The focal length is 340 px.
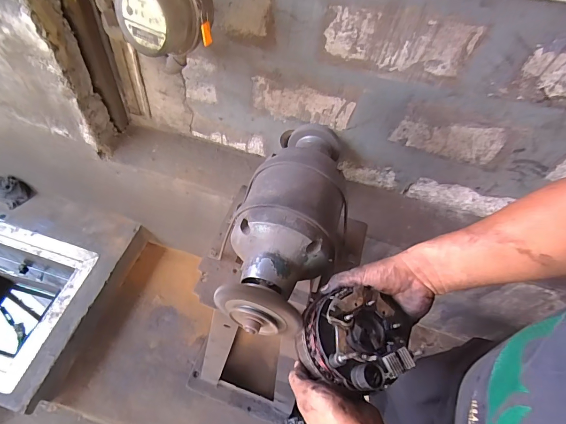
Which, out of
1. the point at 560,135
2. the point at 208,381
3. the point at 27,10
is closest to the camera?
the point at 27,10

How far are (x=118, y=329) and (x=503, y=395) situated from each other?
1.296 m

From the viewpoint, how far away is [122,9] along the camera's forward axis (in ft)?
2.113

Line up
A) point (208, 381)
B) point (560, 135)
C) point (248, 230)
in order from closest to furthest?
point (248, 230) → point (560, 135) → point (208, 381)

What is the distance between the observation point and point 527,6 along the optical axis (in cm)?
70.1

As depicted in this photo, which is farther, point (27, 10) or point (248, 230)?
point (27, 10)

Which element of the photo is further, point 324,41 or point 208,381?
point 208,381

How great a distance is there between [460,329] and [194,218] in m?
1.130

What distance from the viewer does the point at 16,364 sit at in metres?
1.053

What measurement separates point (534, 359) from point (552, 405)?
0.102 feet

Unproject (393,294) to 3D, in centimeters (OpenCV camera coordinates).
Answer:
(14.9, 11.3, 48.2)

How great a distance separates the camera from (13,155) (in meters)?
1.243

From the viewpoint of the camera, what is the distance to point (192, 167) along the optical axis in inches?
44.68

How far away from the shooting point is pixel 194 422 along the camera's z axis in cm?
113.5

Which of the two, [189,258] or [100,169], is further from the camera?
[189,258]

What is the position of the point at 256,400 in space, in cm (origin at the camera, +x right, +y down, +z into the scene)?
(-9.6, 65.8, 118.1)

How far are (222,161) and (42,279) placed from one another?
3.464 feet

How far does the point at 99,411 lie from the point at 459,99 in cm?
143.4

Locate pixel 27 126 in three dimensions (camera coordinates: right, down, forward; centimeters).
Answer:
(-87.3, -29.3, 108.0)

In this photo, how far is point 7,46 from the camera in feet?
2.749

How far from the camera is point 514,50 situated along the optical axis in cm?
77.3

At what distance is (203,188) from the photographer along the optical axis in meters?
1.121

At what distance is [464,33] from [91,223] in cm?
139.8
